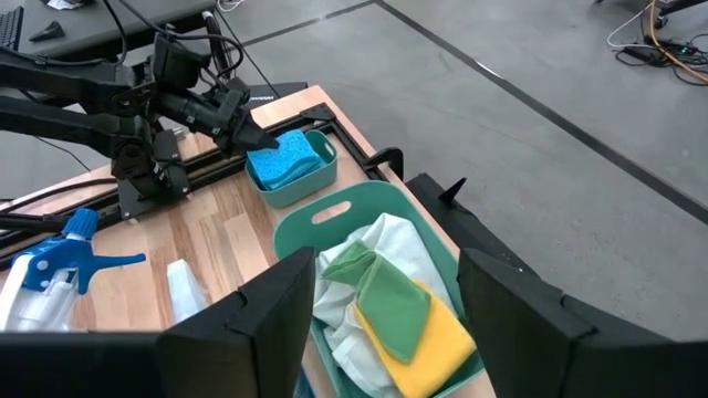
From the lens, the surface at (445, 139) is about 1.95 meters away.
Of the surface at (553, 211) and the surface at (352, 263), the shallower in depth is the surface at (352, 263).
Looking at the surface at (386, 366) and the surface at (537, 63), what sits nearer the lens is the surface at (386, 366).
